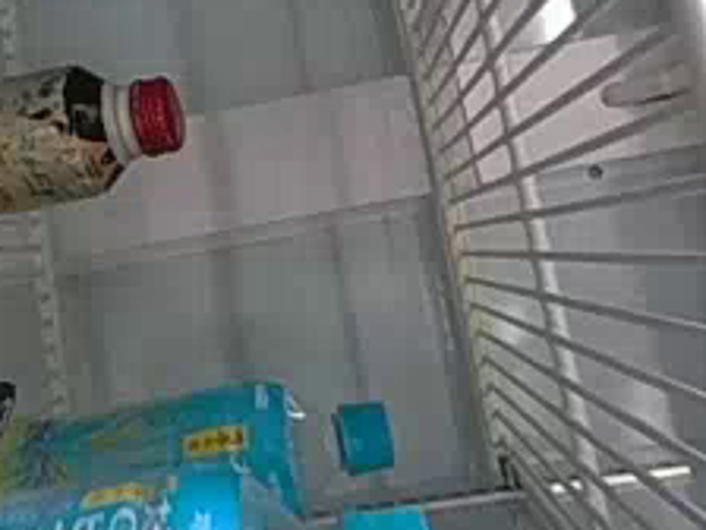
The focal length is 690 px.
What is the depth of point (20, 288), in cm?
44.5
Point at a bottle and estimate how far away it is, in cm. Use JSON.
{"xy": [14, 146], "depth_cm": 31.6}
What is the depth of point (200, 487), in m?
0.168
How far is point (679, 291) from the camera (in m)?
0.441
